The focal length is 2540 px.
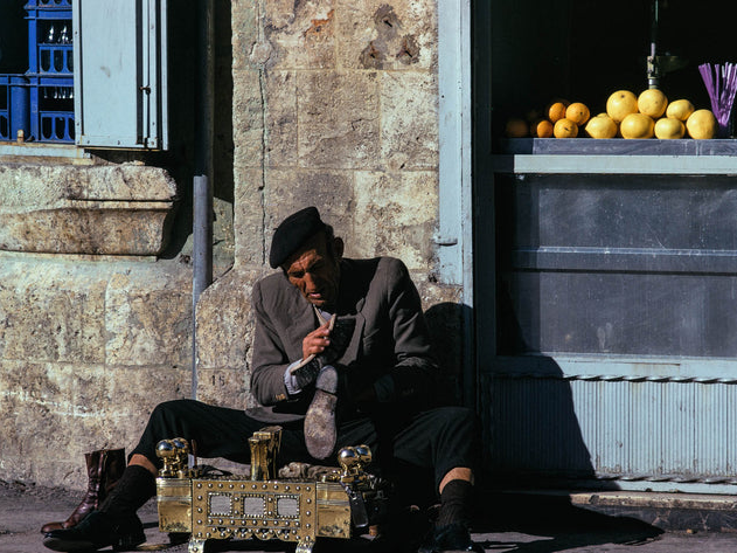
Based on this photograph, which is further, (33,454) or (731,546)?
(33,454)

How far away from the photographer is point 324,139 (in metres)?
10.3

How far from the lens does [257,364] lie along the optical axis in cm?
970

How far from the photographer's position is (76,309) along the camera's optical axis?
37.4 ft

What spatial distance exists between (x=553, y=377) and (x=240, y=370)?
129 centimetres

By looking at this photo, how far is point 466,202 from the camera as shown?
10119mm

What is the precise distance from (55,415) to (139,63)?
1896mm

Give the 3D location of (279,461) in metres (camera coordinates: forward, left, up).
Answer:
(9.50, 0.33, -0.69)

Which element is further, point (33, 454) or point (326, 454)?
point (33, 454)

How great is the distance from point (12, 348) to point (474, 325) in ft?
8.30

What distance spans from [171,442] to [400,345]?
982 millimetres

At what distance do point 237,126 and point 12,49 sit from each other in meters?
2.25

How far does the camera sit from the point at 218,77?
37.1 feet

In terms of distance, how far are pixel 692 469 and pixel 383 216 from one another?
161 cm

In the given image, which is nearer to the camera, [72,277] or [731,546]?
[731,546]

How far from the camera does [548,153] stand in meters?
10.3

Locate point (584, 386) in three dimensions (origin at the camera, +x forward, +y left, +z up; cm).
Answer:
(1032, -88, -45)

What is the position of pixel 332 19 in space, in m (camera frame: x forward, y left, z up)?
(10.25, 0.15, 1.04)

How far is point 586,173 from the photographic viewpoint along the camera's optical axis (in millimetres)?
10201

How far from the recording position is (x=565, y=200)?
1031 cm

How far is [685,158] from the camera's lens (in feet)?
32.9
